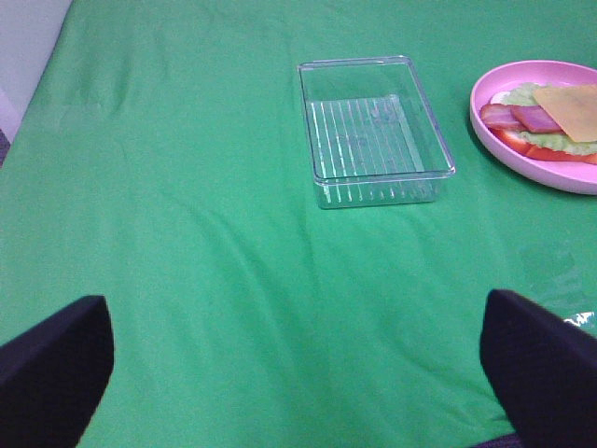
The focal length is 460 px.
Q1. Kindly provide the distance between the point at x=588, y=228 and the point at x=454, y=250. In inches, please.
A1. 5.3in

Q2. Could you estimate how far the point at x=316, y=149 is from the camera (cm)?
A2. 51.2cm

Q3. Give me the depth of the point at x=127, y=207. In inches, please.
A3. 18.3in

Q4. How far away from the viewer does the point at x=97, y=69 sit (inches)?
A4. 24.2in

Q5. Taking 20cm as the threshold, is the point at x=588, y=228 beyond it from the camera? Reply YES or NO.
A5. YES

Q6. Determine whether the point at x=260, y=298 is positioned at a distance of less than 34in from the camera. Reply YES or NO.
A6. YES

